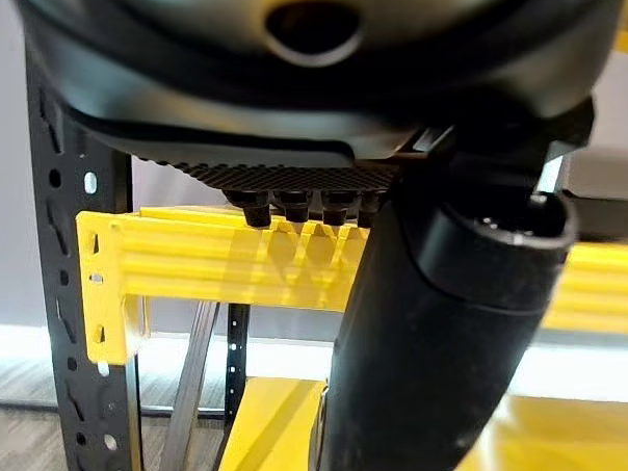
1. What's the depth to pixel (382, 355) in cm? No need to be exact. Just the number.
8
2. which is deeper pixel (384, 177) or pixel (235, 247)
pixel (235, 247)
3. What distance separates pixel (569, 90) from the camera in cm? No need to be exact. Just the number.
6
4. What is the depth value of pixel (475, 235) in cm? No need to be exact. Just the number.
6
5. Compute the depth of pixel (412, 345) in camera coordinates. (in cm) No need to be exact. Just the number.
7
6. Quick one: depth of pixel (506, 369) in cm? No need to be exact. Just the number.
7
